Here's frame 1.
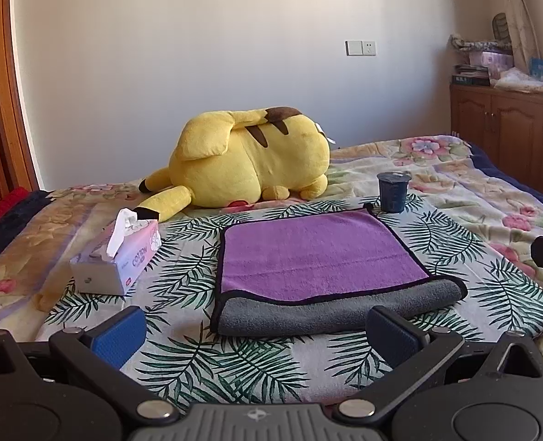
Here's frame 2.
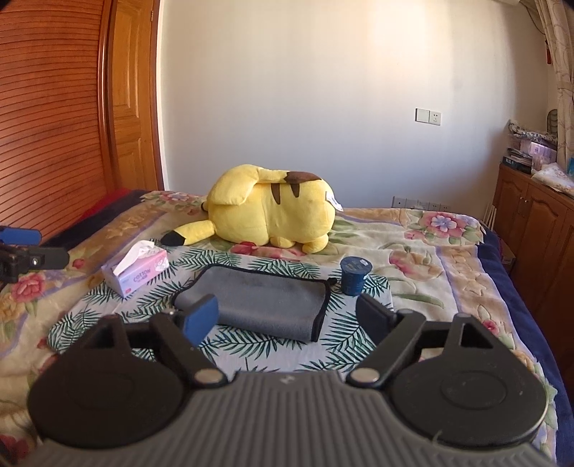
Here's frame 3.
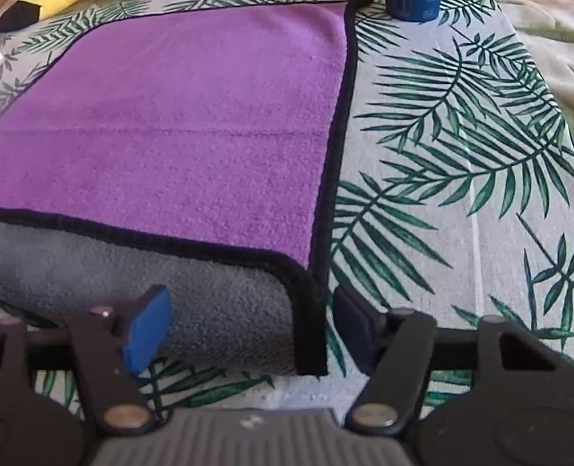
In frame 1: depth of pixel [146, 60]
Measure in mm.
I'd say 1474 mm.
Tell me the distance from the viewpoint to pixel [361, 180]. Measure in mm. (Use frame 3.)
Approximately 202 mm.
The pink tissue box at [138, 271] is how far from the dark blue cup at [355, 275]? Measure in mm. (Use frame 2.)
About 455 mm, straight-line.
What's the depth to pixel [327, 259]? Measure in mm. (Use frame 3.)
About 173 mm from the camera.
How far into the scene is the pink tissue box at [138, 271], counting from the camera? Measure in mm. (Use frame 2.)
Approximately 507 mm.
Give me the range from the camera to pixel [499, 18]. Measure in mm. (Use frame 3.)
Around 297 mm.
